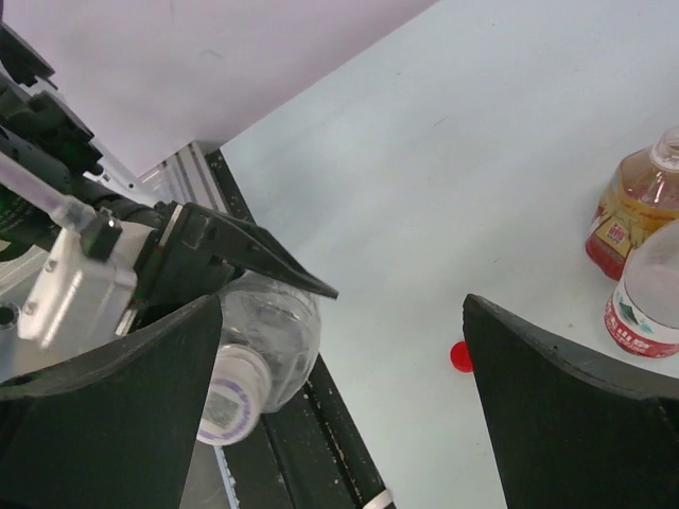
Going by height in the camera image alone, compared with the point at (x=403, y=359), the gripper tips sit higher.
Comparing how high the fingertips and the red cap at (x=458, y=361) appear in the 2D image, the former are higher.
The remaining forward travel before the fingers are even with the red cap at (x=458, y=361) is 4.3 in.
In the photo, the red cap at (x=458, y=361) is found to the right of the gripper.
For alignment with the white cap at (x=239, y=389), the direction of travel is left.
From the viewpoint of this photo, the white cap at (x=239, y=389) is 6.1 in away.
